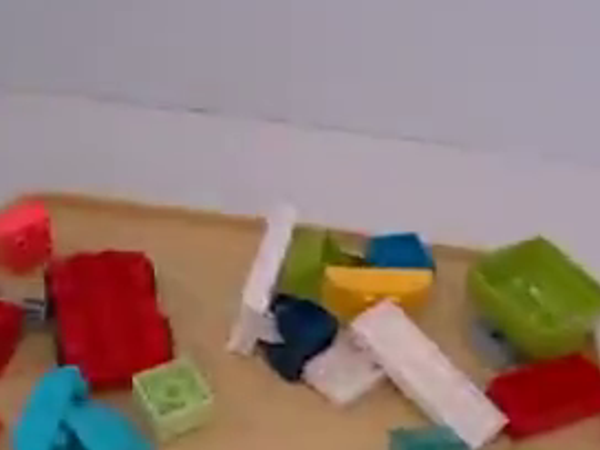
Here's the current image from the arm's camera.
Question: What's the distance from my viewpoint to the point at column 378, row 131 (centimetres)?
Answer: 69.2 centimetres.

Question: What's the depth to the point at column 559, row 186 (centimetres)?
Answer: Around 67.4 centimetres.

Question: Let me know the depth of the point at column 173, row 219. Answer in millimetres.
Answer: 572 millimetres.

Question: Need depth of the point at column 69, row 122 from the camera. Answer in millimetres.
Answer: Around 654 millimetres.

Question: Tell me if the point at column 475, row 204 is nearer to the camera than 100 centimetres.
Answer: yes

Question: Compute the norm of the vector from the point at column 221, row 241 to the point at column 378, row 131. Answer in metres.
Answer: Best guess: 0.187 metres.

